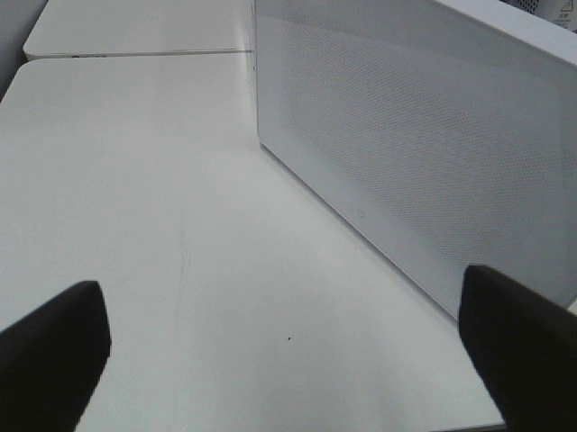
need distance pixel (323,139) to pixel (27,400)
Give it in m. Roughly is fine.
about 0.37 meters
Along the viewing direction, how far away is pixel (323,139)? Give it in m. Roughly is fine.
about 0.43 meters
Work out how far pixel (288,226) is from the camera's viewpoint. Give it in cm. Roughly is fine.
about 47 centimeters
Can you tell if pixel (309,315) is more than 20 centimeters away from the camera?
yep
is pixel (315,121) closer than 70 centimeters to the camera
yep
